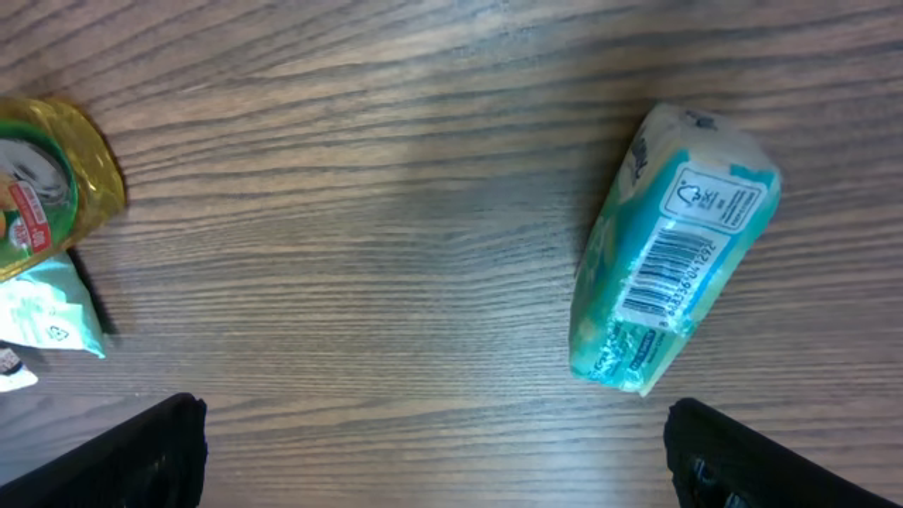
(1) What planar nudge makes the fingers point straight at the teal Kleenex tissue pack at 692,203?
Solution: Right: 5 cm, up: 4 cm
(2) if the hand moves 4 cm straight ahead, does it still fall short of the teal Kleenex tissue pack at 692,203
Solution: Nope
